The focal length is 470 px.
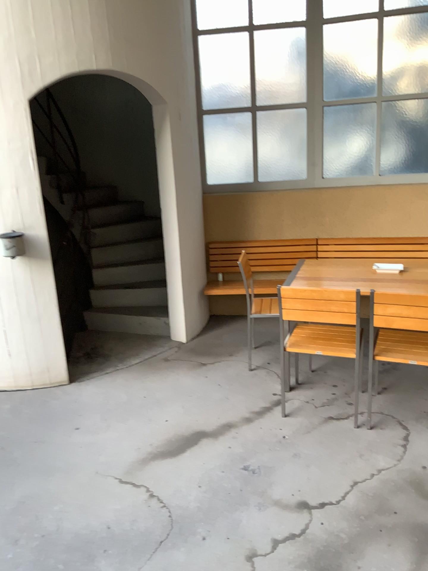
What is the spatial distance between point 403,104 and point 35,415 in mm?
3934

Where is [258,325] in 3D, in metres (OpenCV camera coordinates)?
(0.44, 0.44, 4.52)

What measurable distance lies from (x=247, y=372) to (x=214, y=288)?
130 centimetres

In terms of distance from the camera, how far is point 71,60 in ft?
10.1

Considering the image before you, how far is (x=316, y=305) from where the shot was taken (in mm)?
2676

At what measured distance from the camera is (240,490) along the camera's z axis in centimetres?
227

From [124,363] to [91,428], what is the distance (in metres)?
0.99

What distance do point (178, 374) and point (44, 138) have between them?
9.07 ft

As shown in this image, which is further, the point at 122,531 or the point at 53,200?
the point at 53,200

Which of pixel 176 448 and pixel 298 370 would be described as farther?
pixel 298 370

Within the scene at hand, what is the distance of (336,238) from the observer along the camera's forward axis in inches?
177

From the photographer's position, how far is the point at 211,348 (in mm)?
4074

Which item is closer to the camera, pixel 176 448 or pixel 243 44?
pixel 176 448

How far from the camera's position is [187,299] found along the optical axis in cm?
429

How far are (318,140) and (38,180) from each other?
2589 mm

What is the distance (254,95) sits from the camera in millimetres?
4500

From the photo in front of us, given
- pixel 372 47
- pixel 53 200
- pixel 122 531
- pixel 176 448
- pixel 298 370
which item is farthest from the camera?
pixel 53 200

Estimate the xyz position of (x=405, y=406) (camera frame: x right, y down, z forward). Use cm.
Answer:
(120, 79, 295)

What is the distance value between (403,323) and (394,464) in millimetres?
721

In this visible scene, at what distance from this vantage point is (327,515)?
2096 millimetres

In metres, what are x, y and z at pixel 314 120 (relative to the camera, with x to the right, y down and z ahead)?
(0.96, -1.50, 4.47)

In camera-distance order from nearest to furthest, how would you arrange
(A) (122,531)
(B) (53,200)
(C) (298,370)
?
1. (A) (122,531)
2. (C) (298,370)
3. (B) (53,200)

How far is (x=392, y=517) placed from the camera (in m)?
2.07
